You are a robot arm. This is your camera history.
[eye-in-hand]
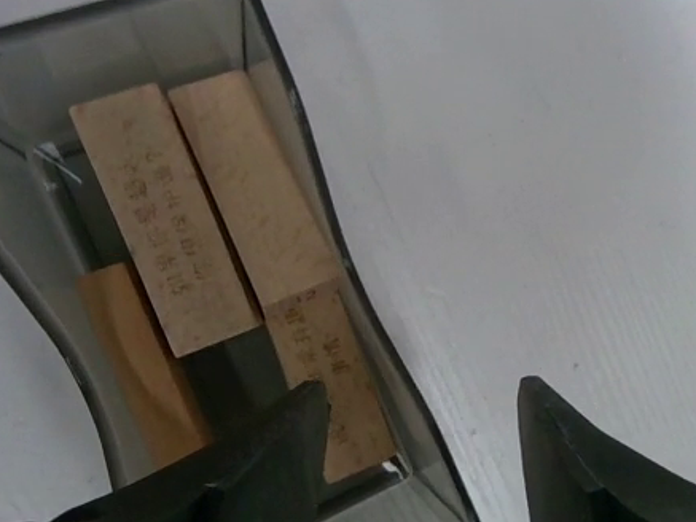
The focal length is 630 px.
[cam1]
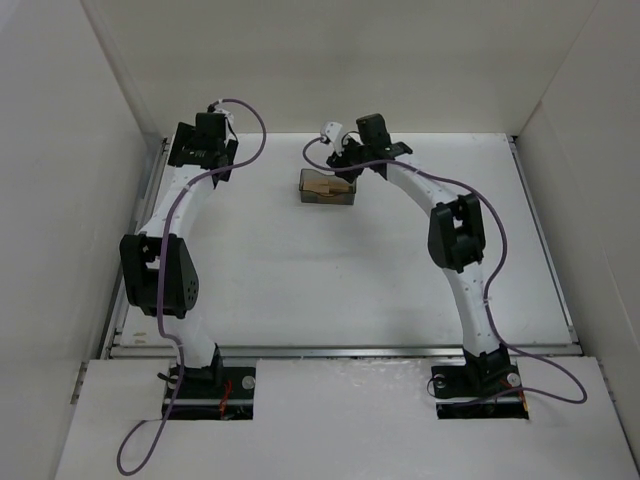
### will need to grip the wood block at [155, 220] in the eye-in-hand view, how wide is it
2.5 cm

